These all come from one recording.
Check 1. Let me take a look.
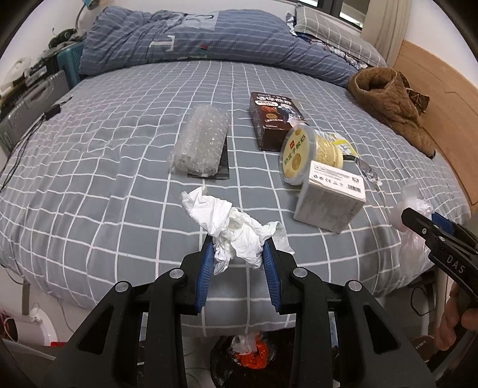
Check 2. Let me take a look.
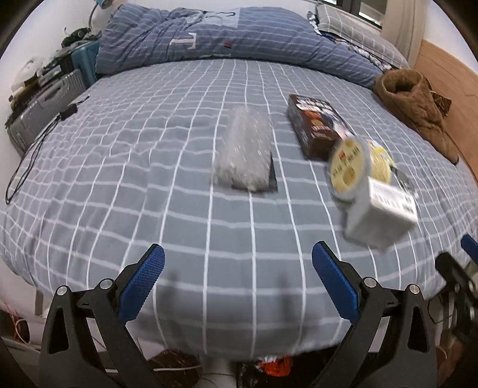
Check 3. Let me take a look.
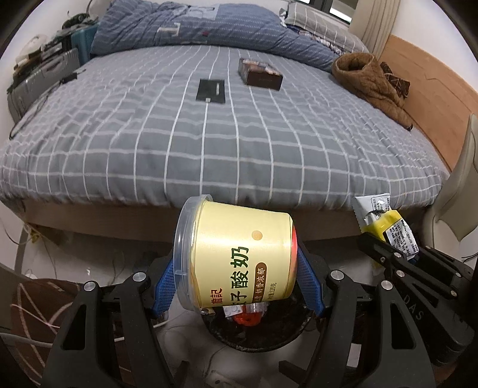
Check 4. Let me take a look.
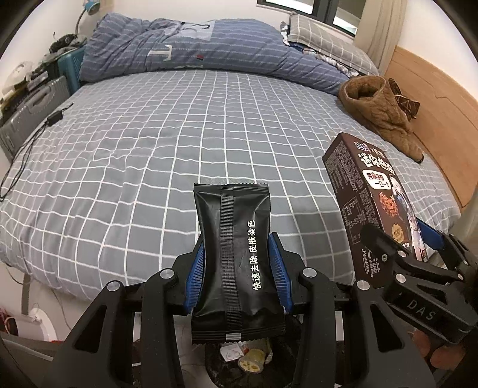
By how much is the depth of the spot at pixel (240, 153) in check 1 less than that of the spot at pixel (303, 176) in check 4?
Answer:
2.0 inches
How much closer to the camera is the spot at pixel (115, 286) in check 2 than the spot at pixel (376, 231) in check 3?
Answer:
2.4 inches
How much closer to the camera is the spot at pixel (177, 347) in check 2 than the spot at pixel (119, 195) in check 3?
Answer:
4.1 inches
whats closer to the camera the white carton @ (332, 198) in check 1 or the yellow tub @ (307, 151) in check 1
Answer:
The white carton
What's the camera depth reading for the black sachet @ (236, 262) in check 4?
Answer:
Approx. 4.3 inches
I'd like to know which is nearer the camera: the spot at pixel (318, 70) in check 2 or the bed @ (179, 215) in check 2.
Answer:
The bed @ (179, 215) in check 2
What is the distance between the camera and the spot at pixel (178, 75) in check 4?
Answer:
Approx. 27.1 inches
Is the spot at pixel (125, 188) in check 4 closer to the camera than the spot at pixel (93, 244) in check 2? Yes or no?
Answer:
No
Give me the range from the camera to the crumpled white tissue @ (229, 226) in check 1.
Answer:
Approx. 4.3 inches
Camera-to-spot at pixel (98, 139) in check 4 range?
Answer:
Approx. 13.3 inches
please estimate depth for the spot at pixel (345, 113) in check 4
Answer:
Approx. 26.0 inches
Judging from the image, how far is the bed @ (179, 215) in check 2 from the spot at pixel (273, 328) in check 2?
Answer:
Approx. 6.2 inches
